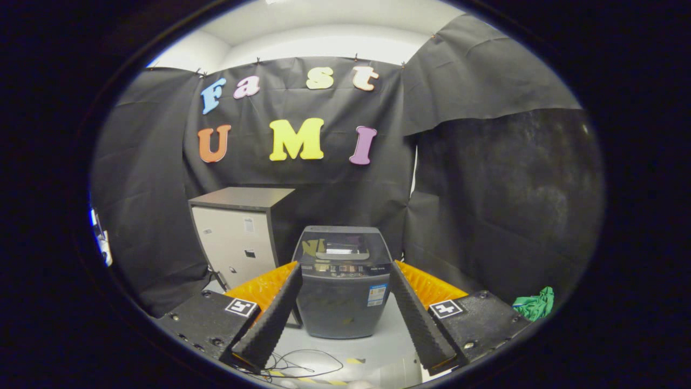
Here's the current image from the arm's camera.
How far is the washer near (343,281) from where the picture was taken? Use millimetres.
~535 millimetres.
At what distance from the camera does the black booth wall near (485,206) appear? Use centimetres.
~57.1 centimetres.
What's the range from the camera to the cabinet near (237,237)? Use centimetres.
~49.7 centimetres.
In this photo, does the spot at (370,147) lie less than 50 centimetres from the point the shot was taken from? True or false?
False.
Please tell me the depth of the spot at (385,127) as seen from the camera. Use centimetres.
~109.0 centimetres.
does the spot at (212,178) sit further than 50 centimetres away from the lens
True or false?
True.
